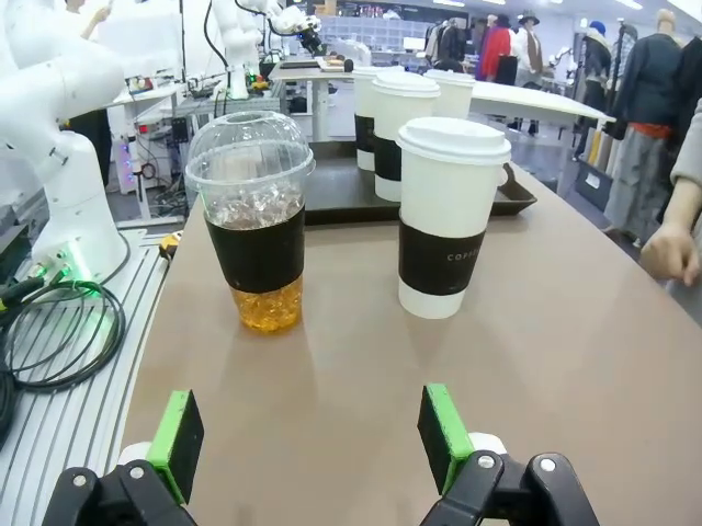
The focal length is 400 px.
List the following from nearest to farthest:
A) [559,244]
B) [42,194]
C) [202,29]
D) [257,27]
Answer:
[559,244] < [202,29] < [257,27] < [42,194]

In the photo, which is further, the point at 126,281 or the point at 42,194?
the point at 42,194

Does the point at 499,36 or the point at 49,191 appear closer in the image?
the point at 49,191

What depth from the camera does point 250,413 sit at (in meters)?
0.267

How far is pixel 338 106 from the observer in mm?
4217

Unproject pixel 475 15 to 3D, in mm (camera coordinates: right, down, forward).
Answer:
(1992, -4138, 5223)

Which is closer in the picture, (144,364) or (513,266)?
(144,364)

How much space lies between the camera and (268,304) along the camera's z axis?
12.22 inches

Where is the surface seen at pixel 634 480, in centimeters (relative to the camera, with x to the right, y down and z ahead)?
(20.6, 15.1, 20.7)

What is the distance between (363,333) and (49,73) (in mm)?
589

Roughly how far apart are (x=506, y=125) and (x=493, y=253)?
5.241 m

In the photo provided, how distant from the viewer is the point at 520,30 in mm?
4163

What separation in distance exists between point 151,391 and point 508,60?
19.160ft

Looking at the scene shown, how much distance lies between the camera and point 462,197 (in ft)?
0.915

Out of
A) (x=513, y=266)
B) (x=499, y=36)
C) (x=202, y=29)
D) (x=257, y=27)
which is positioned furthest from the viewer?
(x=499, y=36)

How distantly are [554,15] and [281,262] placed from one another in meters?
6.367

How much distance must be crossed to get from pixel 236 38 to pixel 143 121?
0.915 m

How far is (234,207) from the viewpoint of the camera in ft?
0.829

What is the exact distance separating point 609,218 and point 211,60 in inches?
116.57

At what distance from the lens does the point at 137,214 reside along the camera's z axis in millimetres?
2433

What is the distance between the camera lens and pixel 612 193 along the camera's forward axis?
7.892 ft

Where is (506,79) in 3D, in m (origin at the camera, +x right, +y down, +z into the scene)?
(2.175, -2.727, 4.837)

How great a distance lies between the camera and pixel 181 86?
2.066 m
